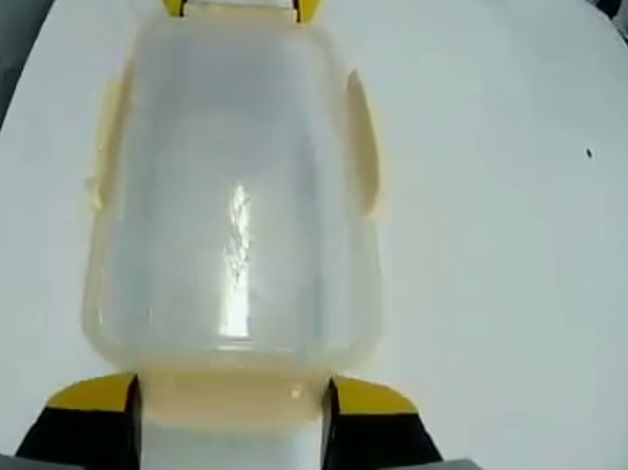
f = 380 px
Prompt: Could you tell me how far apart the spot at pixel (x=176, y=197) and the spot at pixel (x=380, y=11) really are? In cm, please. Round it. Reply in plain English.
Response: Straight-line distance, the spot at pixel (x=176, y=197) to the spot at pixel (x=380, y=11): 30 cm.

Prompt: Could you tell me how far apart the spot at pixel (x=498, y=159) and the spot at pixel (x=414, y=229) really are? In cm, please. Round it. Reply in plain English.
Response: Straight-line distance, the spot at pixel (x=498, y=159) to the spot at pixel (x=414, y=229): 12 cm.

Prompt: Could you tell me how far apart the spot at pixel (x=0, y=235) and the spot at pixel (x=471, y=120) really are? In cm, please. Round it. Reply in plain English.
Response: Straight-line distance, the spot at pixel (x=0, y=235) to the spot at pixel (x=471, y=120): 38 cm.

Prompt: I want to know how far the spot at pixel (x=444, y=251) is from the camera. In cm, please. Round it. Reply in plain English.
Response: Along the camera's viewing axis, the spot at pixel (x=444, y=251) is 26 cm out.

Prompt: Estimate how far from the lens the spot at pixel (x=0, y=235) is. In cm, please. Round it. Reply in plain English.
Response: The depth of the spot at pixel (x=0, y=235) is 18 cm.

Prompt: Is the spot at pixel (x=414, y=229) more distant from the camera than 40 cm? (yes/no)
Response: no

